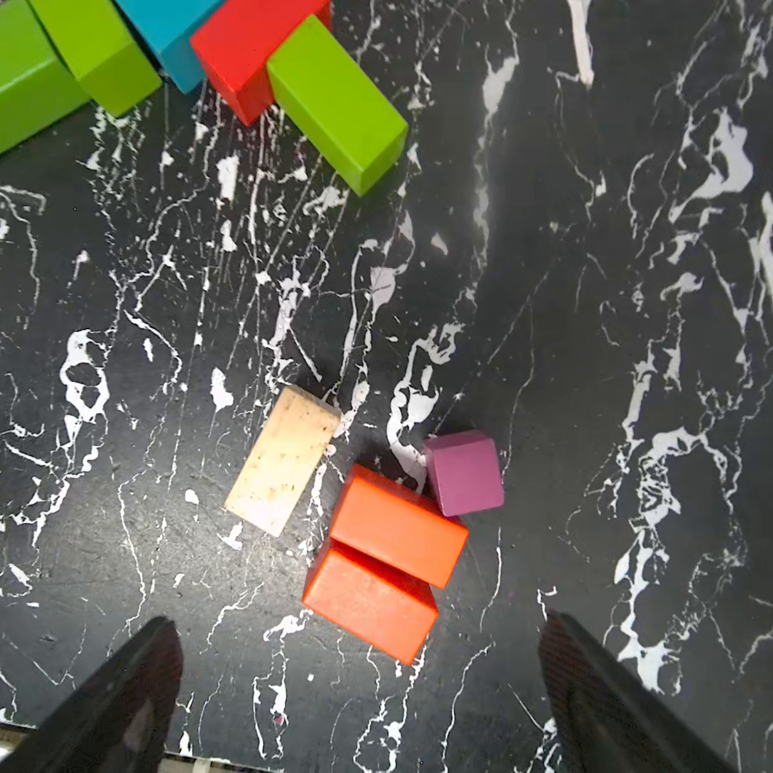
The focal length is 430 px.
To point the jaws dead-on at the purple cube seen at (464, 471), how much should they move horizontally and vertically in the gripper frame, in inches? Right by 1.5 in, down by 1.3 in.
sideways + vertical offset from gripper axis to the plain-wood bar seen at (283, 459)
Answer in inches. Left by 1.7 in, down by 1.0 in.
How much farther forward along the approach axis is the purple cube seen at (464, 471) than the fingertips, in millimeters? ~102 mm.
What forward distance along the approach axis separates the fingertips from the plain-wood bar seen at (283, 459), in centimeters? ~10.2 cm.
